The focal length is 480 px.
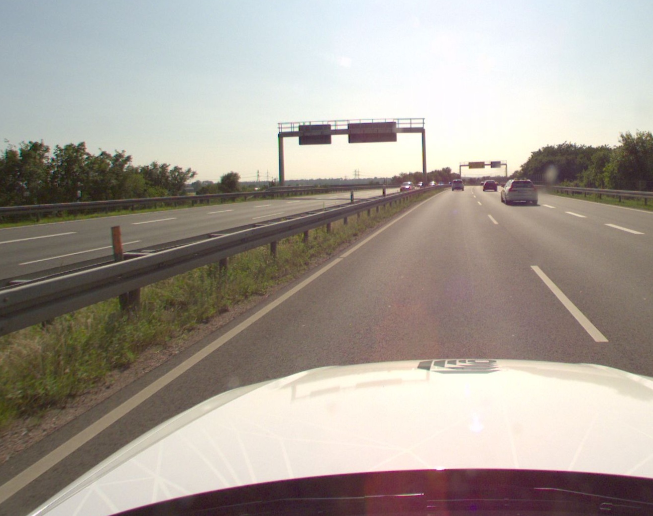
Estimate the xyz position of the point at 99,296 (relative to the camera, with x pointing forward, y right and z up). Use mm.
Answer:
(4850, -1829, -277)

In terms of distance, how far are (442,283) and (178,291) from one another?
3451mm

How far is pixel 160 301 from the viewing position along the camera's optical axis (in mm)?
6853

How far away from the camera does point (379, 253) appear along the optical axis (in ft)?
33.7

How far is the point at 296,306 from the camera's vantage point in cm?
633

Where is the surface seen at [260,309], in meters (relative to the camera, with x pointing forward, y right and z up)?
(6.28, -0.69, -0.57)

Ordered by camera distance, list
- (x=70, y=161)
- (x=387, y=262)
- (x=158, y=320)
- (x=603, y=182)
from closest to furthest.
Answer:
1. (x=158, y=320)
2. (x=387, y=262)
3. (x=70, y=161)
4. (x=603, y=182)

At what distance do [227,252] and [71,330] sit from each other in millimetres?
2268

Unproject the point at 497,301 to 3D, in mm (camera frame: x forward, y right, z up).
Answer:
(5802, 2116, -557)

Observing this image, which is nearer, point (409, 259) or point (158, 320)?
point (158, 320)

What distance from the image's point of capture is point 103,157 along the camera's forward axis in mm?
36063

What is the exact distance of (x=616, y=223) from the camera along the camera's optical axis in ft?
47.4

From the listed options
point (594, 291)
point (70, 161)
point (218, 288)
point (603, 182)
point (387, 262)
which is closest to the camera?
point (594, 291)

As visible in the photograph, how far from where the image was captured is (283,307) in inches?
252

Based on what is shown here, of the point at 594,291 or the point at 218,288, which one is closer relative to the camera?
the point at 594,291

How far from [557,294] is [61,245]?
46.9ft

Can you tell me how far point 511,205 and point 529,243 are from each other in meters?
16.2

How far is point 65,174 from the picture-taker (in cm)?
3555

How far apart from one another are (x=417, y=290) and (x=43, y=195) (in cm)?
2861

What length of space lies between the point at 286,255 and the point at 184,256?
352 cm

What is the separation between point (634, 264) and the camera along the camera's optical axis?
7601mm

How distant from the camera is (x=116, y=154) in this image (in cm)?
3569

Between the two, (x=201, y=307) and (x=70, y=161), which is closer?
(x=201, y=307)
